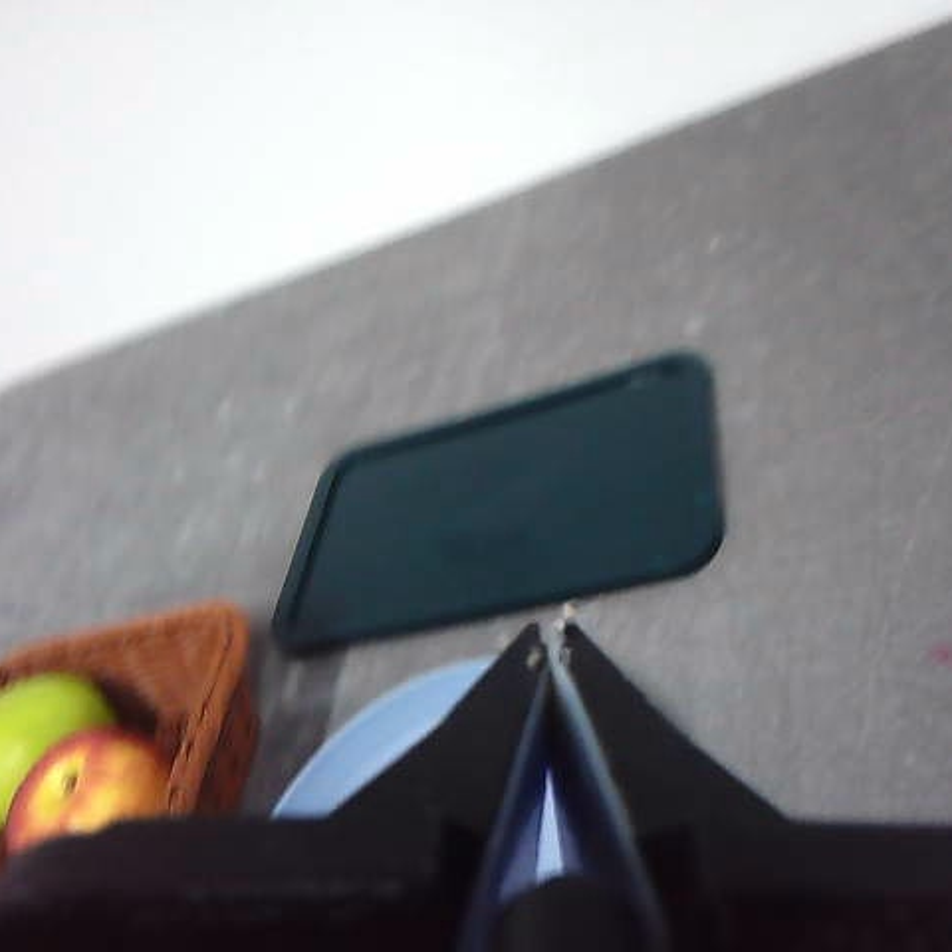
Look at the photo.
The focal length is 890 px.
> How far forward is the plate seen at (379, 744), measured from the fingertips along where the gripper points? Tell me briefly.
Close to 9.2 inches.
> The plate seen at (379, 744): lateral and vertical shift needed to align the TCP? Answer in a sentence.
Move 3.1 inches left and 7.6 inches down.
